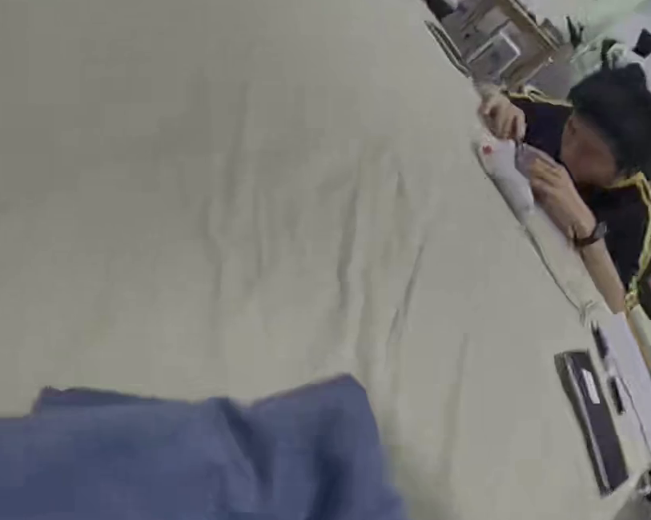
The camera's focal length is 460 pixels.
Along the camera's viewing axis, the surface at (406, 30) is 79 centimeters out.
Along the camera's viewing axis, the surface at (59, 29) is 27 centimeters out.
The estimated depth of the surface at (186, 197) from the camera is 26 centimeters.
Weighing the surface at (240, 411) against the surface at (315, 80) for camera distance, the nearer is the surface at (240, 411).
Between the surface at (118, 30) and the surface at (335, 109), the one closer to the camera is the surface at (118, 30).
